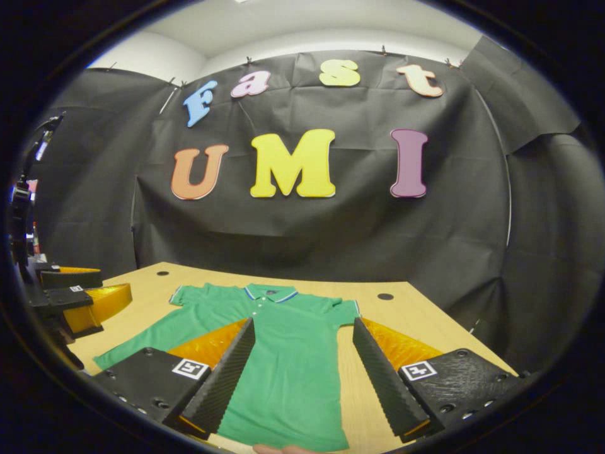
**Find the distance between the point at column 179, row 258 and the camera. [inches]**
34.7 in

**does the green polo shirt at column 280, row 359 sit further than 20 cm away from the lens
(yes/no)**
yes

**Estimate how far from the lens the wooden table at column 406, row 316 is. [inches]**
17.4 in

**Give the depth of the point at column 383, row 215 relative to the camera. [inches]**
27.8 in

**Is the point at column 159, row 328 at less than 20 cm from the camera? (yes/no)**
no

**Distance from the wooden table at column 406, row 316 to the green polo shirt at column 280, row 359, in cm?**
35.4 cm

